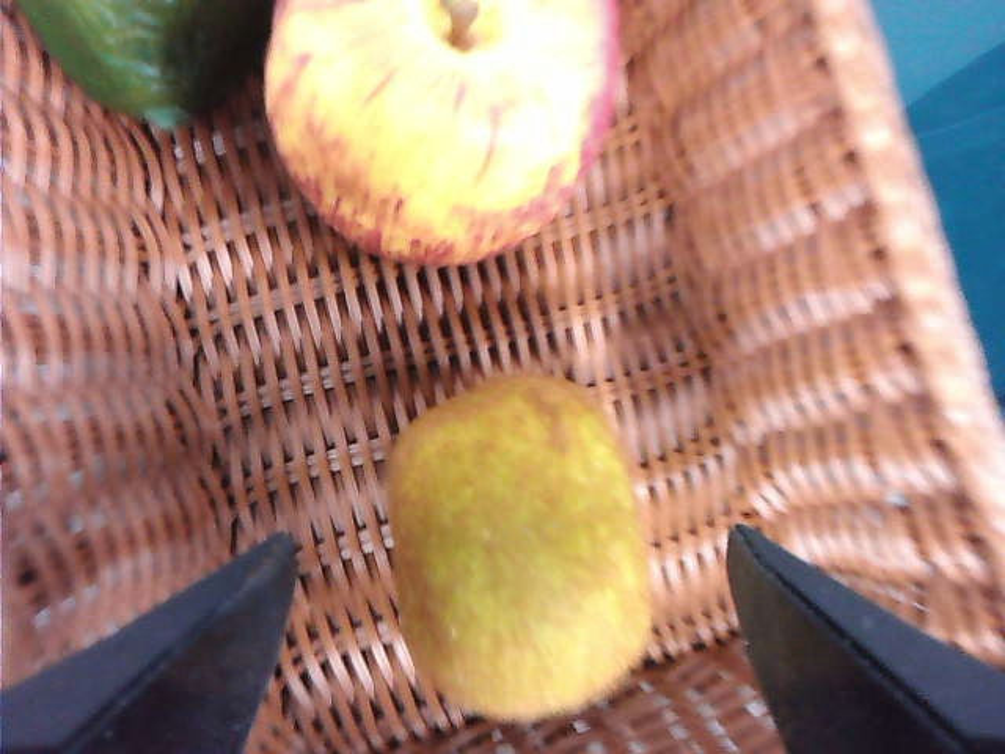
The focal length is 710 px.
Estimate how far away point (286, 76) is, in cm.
12.9
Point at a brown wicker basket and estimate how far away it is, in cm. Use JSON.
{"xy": [787, 314], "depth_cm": 17.0}
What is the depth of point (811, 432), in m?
0.171
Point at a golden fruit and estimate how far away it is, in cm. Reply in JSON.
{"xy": [518, 542], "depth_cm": 14.0}
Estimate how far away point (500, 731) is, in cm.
18.2
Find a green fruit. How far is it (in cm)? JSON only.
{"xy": [140, 57], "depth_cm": 14.8}
